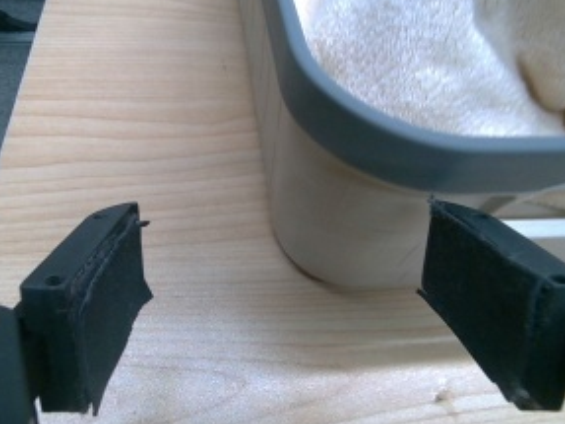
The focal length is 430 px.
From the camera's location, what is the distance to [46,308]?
0.208ft

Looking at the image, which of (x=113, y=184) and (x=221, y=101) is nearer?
(x=113, y=184)

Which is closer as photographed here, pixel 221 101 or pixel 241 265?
pixel 241 265

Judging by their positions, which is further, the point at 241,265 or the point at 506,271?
the point at 241,265

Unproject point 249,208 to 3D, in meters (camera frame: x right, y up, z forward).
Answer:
(-0.015, 0.002, 0.186)

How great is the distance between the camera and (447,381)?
6.25 inches

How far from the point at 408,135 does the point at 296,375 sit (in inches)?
3.73

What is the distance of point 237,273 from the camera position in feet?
0.55

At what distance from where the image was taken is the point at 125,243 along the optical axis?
0.283 feet

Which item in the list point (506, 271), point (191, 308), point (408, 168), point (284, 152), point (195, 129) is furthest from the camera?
point (195, 129)

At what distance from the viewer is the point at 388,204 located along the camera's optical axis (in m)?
0.10

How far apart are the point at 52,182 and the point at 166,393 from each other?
0.10 meters

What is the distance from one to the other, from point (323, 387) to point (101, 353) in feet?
0.31

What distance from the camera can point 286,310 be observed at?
0.534 feet

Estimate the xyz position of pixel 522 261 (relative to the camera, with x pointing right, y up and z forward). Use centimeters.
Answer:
(4.1, -0.8, 7.7)

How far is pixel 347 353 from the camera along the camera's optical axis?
15.8cm

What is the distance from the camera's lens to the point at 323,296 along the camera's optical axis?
16.9 cm

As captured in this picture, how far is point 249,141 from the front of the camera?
20.9 centimetres

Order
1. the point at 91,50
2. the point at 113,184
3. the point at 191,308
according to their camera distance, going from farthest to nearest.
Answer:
1. the point at 91,50
2. the point at 113,184
3. the point at 191,308

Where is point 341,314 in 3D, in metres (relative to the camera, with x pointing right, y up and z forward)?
(0.022, -0.039, 0.166)

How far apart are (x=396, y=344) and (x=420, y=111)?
0.276ft

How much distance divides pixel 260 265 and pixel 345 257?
0.125ft

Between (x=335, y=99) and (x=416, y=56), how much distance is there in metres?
0.05
